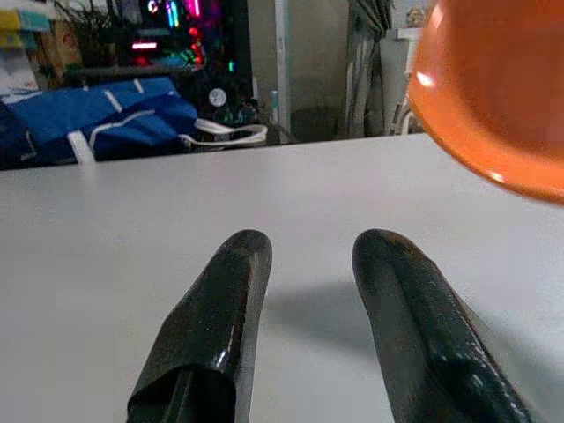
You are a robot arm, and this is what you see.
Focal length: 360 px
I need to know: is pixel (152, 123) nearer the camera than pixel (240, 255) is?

no

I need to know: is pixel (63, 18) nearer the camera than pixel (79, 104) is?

no

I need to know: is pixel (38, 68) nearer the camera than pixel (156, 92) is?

no

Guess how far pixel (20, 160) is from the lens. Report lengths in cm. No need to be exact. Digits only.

72

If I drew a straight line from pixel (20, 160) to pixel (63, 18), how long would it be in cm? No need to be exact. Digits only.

61

